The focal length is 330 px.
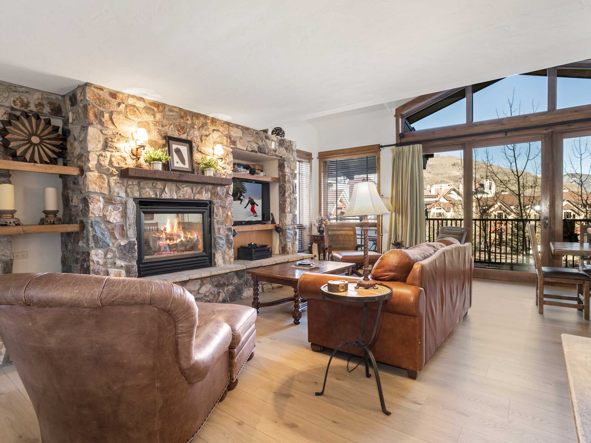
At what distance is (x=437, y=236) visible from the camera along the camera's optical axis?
5965 mm

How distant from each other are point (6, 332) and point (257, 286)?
2.59 meters

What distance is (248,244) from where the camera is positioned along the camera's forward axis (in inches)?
194

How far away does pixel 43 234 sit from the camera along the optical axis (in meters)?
3.34

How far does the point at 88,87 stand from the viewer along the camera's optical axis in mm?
3091

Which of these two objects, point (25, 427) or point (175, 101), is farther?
point (175, 101)

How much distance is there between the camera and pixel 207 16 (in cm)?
208

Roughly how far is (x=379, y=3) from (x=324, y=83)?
1.27m

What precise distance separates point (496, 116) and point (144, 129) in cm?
527

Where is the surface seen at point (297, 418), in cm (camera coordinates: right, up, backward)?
(1, -111, -185)

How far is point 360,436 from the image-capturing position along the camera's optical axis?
1.68 metres

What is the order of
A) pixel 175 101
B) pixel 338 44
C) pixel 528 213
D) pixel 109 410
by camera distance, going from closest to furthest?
pixel 109 410 → pixel 338 44 → pixel 175 101 → pixel 528 213

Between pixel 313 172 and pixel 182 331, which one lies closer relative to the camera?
pixel 182 331

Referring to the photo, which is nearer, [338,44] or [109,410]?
[109,410]

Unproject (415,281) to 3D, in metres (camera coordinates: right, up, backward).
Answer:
(0.82, -0.41, -2.24)

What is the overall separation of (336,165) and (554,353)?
5.33 metres

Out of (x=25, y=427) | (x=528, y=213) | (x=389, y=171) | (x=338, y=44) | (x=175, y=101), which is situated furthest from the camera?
(x=389, y=171)

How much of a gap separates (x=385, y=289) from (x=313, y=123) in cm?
573

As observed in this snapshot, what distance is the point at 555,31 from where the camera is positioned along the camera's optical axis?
2.29 m

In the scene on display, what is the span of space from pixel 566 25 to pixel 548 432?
99.9 inches

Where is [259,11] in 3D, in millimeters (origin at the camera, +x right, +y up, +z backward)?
(-221, 1301, -2037)

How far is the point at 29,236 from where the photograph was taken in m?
3.23

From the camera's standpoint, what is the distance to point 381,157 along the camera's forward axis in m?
6.53
